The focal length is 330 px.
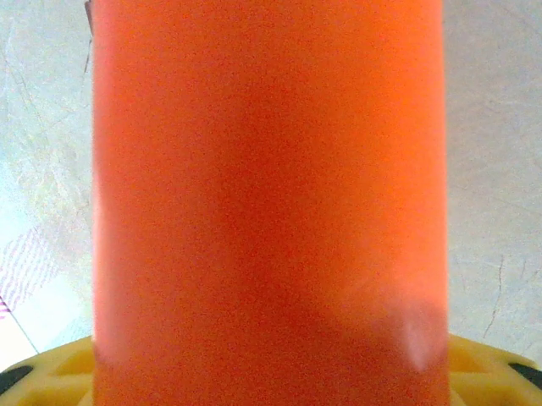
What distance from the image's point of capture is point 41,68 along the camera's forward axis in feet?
0.529

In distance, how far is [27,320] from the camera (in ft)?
1.308

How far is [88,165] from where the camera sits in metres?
0.187

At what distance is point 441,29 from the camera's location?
0.090 m

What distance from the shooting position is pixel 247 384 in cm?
4.8

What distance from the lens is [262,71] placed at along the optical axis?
0.049m

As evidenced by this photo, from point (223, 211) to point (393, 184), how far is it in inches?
1.05

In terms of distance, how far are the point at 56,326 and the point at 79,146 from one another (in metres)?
0.281

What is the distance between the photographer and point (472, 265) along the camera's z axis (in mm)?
123

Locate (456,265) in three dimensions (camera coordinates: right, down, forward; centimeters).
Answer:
(7.3, 2.3, 12.6)

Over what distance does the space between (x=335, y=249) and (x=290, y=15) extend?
3.6cm

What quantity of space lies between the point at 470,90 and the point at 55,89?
0.181 meters

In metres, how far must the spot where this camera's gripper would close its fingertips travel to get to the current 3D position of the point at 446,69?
0.090

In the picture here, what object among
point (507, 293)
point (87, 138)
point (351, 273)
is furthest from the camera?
point (87, 138)

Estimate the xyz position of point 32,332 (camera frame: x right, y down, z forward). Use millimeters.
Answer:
(-297, 164, 418)

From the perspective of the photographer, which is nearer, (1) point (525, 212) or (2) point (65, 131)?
(1) point (525, 212)

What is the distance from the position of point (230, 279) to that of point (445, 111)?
3.47 inches

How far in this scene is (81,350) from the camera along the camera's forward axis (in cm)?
6.8

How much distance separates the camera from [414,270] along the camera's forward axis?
53mm

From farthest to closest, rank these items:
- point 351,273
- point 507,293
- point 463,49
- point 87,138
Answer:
point 87,138 > point 507,293 > point 463,49 > point 351,273

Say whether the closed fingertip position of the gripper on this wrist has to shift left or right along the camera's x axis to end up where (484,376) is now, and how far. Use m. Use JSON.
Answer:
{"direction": "right", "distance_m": 0.038}

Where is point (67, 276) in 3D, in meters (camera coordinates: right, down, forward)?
(-0.169, 0.061, 0.281)

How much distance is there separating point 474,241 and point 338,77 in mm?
99

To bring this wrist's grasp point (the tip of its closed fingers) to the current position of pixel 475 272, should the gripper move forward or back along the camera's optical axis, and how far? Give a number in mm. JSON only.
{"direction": "forward", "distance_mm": 32}

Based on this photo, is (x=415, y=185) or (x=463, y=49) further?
(x=463, y=49)

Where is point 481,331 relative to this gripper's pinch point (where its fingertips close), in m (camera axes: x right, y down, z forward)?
(0.089, 0.018, 0.045)
